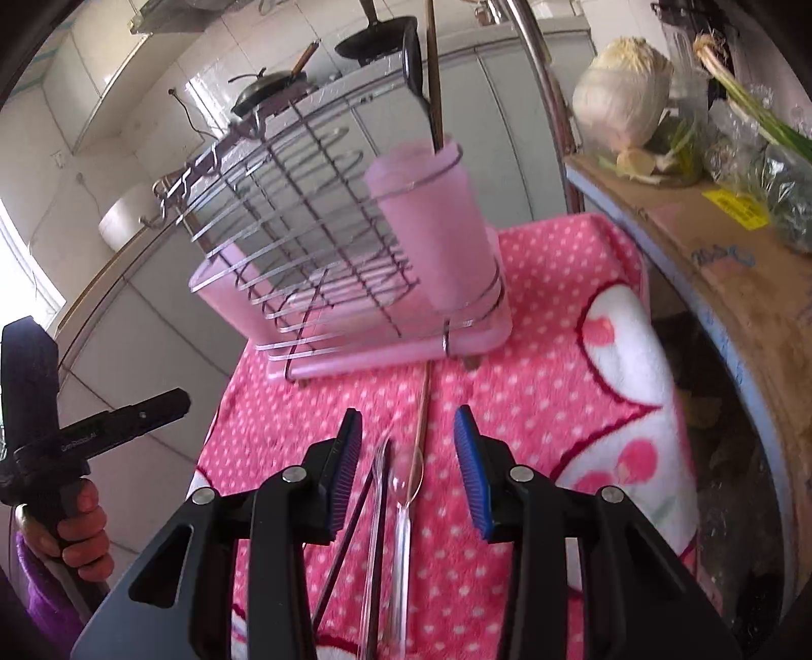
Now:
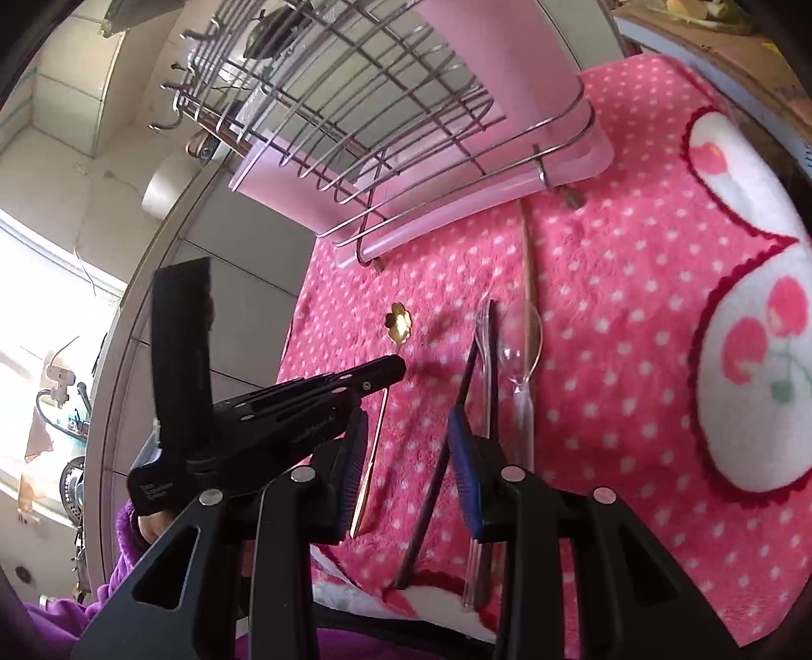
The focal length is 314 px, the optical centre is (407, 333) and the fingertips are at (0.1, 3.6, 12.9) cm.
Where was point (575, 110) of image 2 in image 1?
[484, 297]
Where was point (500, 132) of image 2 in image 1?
[419, 308]
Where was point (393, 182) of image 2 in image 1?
[325, 327]
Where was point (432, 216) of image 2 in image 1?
[353, 359]
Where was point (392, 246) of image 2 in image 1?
[316, 374]
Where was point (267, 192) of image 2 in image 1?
[220, 301]
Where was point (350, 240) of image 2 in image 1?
[282, 358]
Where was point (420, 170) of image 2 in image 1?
[349, 323]
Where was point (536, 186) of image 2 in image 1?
[439, 354]
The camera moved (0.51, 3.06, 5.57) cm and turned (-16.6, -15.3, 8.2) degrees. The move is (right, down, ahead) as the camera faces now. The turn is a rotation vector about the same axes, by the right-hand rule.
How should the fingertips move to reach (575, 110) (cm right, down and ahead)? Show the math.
In image 1: (484, 297)
Lens distortion: too large to triangulate
Estimated depth ≈ 12.5 cm
Right of the camera ≈ 9.5 cm
Down from the camera ≈ -12.7 cm
Offset = (right, down, depth) − fingertips = (9.5, -12.7, 12.5) − (0.1, 3.6, 12.9) = (9.4, -16.3, -0.4) cm
Would closing now pinch that exact spot? no
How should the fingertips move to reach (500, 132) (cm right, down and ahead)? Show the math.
In image 1: (419, 308)
Lens distortion: too large to triangulate
Estimated depth ≈ 19.4 cm
Right of the camera ≈ 7.0 cm
Down from the camera ≈ -15.2 cm
Offset = (right, down, depth) − fingertips = (7.0, -15.2, 19.4) − (0.1, 3.6, 12.9) = (6.9, -18.8, 6.5) cm
Would closing now pinch that exact spot? no
